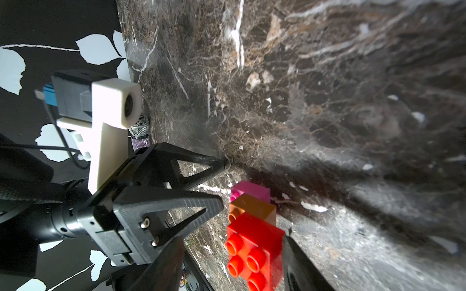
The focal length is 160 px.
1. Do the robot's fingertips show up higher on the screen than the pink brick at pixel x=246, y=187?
no
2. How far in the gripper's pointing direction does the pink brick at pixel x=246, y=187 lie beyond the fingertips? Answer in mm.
roughly 57 mm
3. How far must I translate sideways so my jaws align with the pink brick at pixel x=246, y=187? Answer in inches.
right by 0.5 in
